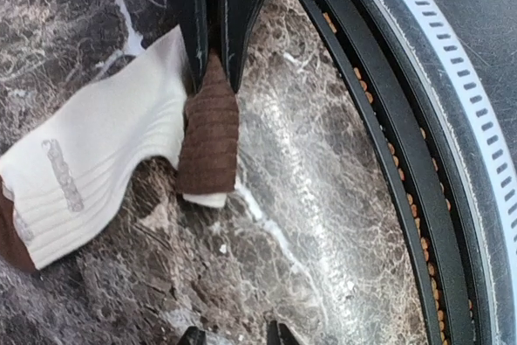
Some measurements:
Operator: Is the claw right of the brown cuff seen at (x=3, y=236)? Yes or no?
Robot: yes
Operator: Considering only the image's vertical axis, to reach the brown cuff, which way does the cream sock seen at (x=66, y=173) need to move?
Robot: down
Operator: Is the cream sock positioned left of the gripper? Yes or no?
Robot: yes
